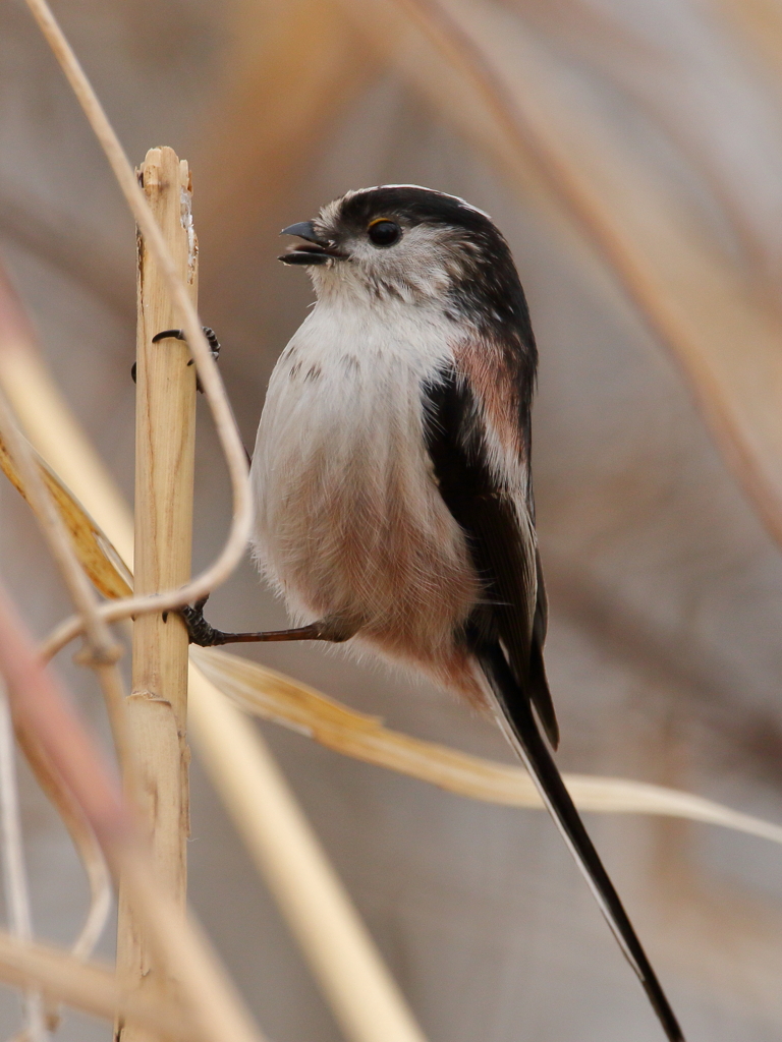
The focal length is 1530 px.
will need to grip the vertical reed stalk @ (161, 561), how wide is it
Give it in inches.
0.3 in
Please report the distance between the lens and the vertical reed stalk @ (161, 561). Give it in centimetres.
22.0 cm
